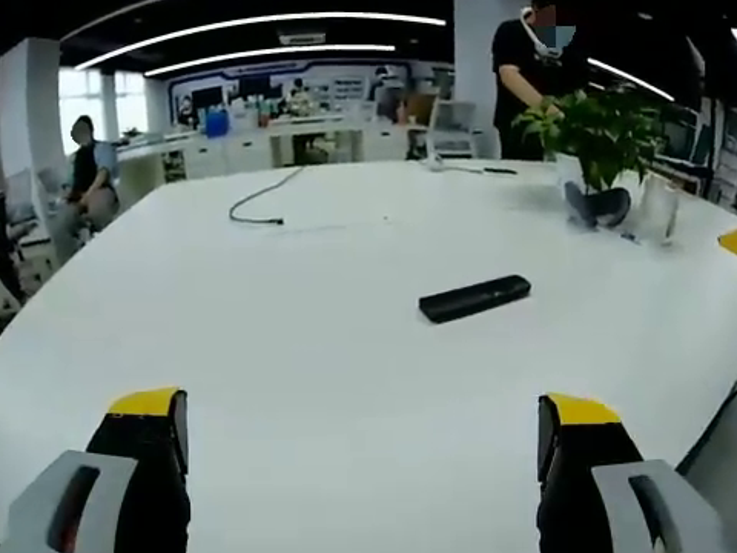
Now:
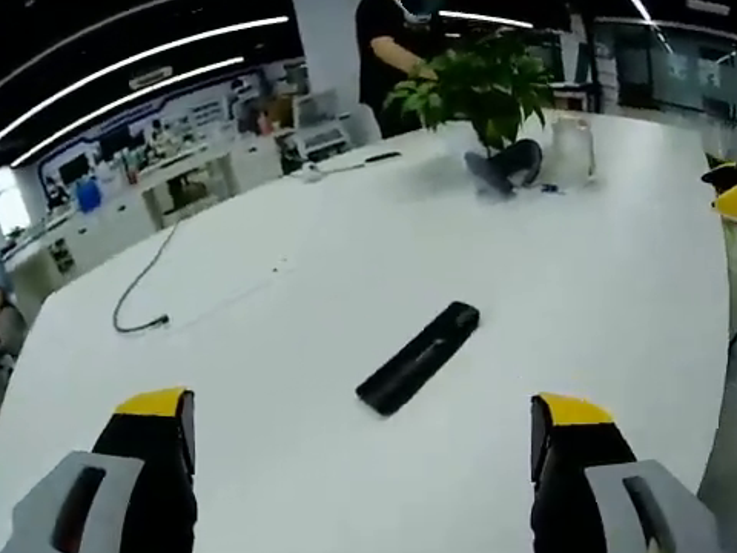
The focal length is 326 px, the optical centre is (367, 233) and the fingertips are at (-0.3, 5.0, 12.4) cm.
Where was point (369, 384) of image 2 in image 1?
[431, 299]
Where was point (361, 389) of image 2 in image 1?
[423, 300]
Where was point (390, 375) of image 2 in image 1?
[451, 300]
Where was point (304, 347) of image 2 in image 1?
[390, 269]
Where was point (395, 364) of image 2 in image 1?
[456, 294]
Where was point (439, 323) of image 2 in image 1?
[500, 282]
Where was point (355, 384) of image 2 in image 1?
[420, 296]
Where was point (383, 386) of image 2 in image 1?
[443, 305]
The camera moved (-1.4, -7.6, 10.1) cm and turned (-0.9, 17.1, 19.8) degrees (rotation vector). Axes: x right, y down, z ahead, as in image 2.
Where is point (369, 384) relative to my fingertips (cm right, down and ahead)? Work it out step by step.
Same point in image 1: (431, 299)
Lens distortion: too large to triangulate
Depth by eye ≈ 27.0 cm
Right of the camera ≈ 0.2 cm
Down from the camera ≈ 13.5 cm
Offset = (right, down, depth) − fingertips = (0.2, 13.5, 27.0) − (-0.3, 5.0, 12.4) = (0.5, 8.5, 14.6) cm
Would closing now pinch that exact spot? no
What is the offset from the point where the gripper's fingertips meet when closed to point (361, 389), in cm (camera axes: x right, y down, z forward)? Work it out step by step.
Same point in image 1: (423, 300)
Lens distortion: too large to triangulate
Depth by eye ≈ 26.8 cm
Right of the camera ≈ -0.5 cm
Down from the camera ≈ 13.9 cm
Offset = (right, down, depth) − fingertips = (-0.5, 13.9, 26.8) − (-0.3, 5.0, 12.4) = (-0.2, 8.9, 14.4) cm
Would closing now pinch that exact spot? no
